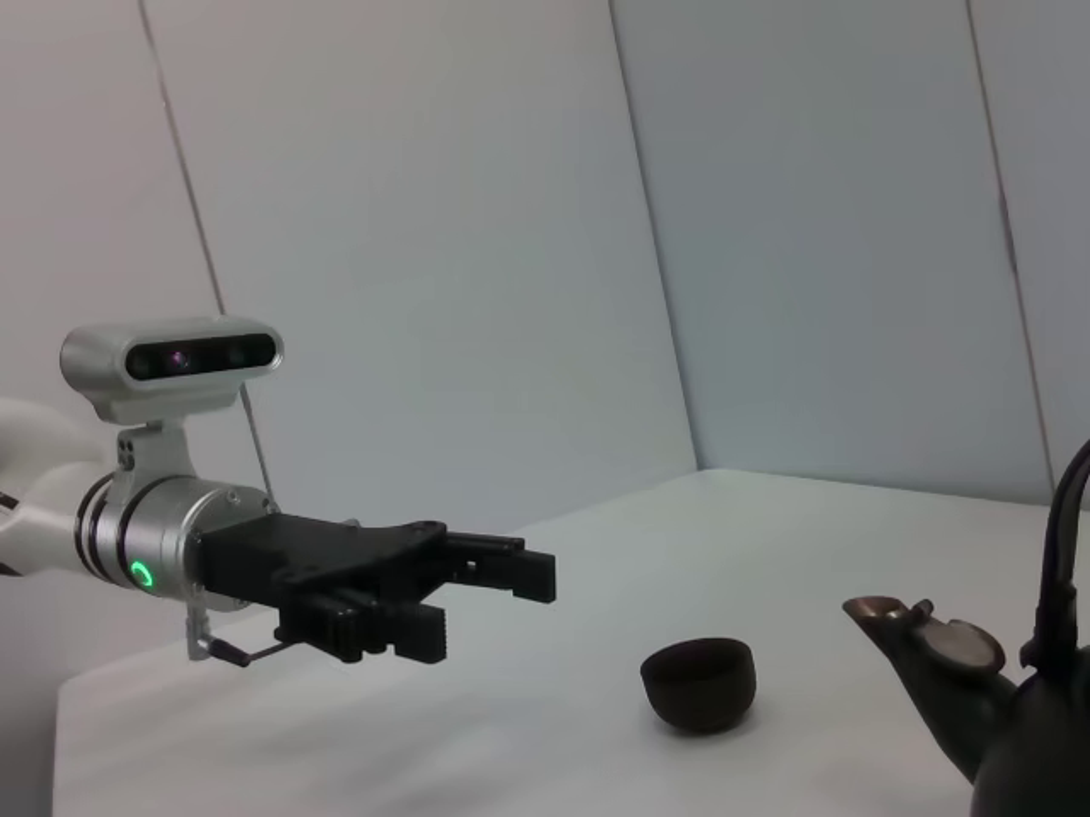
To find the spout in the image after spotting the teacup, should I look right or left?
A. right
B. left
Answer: A. right
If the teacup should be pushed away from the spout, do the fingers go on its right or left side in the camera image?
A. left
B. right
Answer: B. right
